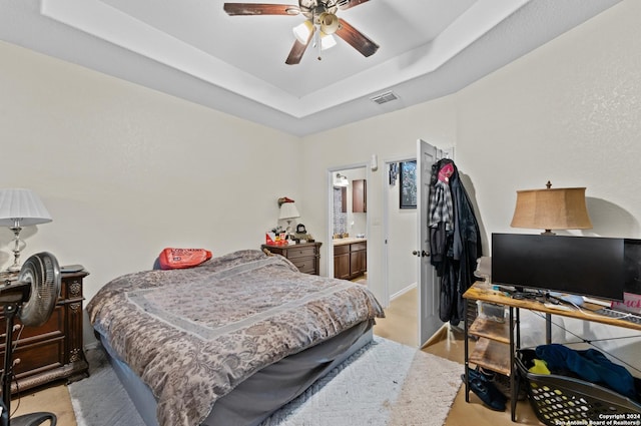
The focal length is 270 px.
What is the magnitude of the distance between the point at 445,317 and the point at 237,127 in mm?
3481

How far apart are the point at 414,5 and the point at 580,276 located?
2.28 m

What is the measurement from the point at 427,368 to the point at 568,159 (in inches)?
78.7

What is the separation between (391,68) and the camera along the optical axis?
9.52 feet

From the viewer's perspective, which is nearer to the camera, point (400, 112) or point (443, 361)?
point (443, 361)

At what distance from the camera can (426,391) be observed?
6.51 ft

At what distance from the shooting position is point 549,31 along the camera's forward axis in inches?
80.4

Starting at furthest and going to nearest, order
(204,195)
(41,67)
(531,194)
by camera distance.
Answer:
(204,195), (41,67), (531,194)

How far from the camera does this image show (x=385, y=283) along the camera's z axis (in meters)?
3.82

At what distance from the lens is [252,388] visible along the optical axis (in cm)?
151

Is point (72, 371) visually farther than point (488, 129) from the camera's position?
No

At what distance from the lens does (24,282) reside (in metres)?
1.16

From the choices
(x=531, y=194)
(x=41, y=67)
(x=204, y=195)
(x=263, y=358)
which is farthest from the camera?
(x=204, y=195)

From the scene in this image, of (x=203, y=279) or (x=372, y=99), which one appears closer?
(x=203, y=279)

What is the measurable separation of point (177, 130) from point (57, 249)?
1650mm

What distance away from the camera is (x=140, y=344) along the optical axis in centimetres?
152

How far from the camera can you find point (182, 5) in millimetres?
2121

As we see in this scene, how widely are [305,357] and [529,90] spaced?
281 cm

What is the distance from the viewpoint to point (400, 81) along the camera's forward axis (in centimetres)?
284

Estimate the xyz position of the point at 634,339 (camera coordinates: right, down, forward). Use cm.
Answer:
(202, 81, 172)

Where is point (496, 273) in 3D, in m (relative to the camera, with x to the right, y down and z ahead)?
(1.29, 0.44, 1.97)

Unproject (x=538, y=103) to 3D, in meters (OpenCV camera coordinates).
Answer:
(1.81, -0.91, 2.23)

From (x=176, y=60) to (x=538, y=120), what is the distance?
3.27 meters
